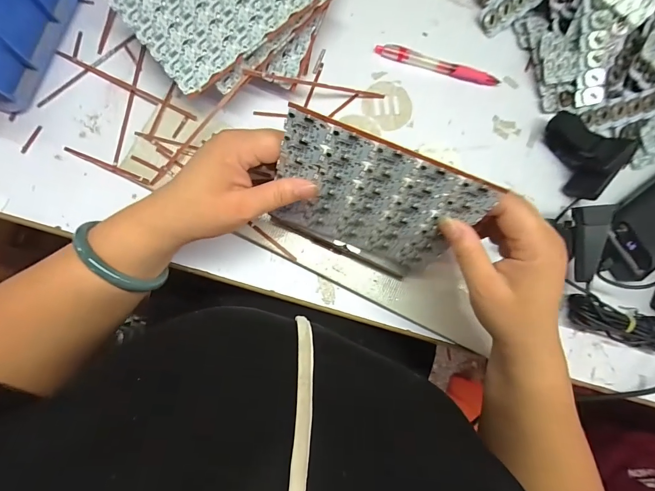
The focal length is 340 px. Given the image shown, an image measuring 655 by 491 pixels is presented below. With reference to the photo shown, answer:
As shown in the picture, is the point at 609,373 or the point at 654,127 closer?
the point at 609,373

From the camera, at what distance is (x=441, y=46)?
0.391 meters

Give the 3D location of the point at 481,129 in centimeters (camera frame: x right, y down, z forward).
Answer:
(17.1, -12.9, 38.0)

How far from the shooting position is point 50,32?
31.7 centimetres

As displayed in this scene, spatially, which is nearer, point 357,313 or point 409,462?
point 409,462

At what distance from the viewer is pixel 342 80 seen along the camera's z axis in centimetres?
36.4

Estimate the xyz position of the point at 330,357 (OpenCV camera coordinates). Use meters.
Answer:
(0.002, 0.084, 0.248)

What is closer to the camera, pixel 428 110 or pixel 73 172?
pixel 73 172

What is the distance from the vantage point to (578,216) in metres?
0.333

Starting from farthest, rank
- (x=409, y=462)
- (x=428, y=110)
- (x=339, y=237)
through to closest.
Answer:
1. (x=428, y=110)
2. (x=339, y=237)
3. (x=409, y=462)

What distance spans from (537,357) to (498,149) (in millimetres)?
233

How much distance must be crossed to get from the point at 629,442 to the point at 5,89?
101.9cm

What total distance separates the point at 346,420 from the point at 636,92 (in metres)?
0.485

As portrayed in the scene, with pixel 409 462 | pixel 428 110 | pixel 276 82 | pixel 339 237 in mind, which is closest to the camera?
pixel 409 462

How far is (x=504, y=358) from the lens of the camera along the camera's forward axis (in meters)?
0.259

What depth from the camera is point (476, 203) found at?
9.10 inches

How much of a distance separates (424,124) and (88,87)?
33.9 cm

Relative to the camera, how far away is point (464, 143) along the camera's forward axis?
1.224 feet

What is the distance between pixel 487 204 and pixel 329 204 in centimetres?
11.3

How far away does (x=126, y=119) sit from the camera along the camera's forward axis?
32.6 cm

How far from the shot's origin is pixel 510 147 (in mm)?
381

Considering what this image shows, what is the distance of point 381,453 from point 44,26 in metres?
0.459

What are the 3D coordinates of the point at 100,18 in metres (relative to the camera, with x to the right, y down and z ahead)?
(-0.225, -0.226, 0.338)
